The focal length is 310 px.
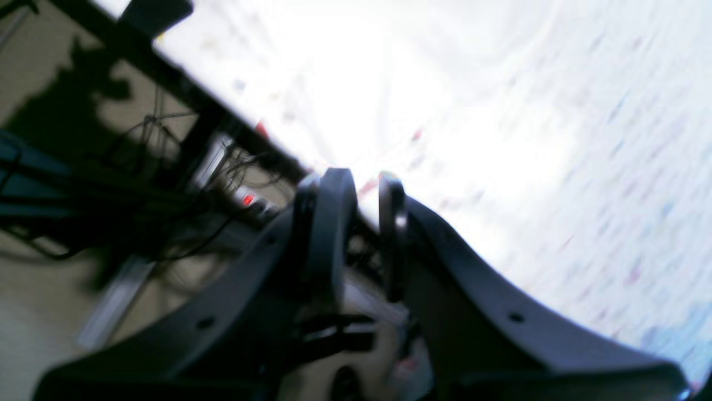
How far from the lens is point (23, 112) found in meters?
0.818

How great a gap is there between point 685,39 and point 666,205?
0.201m

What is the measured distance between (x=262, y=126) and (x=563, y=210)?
280 millimetres

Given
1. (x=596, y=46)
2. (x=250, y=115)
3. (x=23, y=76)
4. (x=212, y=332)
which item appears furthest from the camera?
(x=23, y=76)

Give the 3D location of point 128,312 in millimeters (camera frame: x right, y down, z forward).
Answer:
(-651, 315, 860)

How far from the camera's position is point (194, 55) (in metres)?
0.219

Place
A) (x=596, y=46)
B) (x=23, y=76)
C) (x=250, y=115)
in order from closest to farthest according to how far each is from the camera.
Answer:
(x=250, y=115)
(x=596, y=46)
(x=23, y=76)

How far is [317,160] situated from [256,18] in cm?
11.6

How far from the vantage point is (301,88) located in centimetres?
23.7

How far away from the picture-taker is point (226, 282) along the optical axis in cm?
6.8

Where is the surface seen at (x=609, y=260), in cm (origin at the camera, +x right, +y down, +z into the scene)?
(24.3, 5.7, 29.2)

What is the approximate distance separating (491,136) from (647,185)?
0.620 ft

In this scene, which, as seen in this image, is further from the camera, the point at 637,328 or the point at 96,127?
the point at 96,127

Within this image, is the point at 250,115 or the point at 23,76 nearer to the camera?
the point at 250,115

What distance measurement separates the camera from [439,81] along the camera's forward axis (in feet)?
0.882

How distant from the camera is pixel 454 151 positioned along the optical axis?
0.268m

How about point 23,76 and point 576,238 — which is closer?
point 576,238

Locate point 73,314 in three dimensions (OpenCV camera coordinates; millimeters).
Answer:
(-781, 311, 826)

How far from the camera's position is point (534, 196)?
11.09 inches

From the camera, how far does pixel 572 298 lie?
27.8 centimetres

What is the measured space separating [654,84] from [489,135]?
22.3 centimetres

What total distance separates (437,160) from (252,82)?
0.161 m

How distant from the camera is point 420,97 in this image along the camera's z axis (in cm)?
26.3
